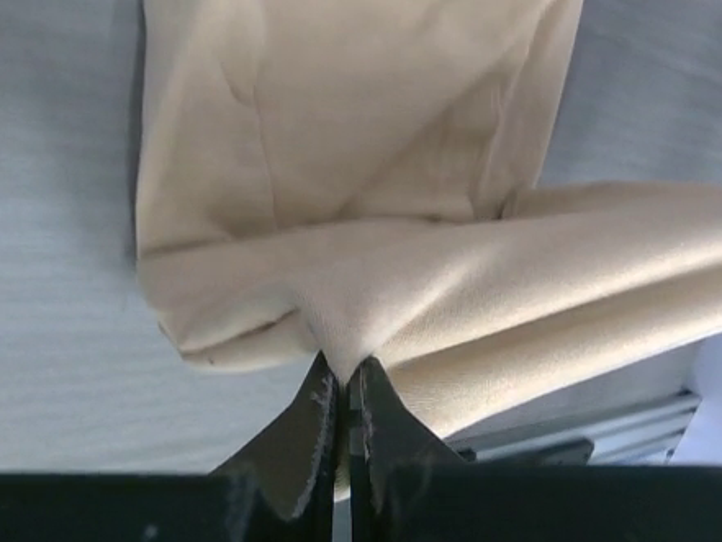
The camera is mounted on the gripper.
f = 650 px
- range to the spot at pixel (714, 7): 16 inches
- the spot at pixel (688, 347) observed depth: 25 inches
- the spot at pixel (17, 418) → the spot at pixel (688, 347) length: 24 inches
- depth of the spot at pixel (92, 349): 11 inches
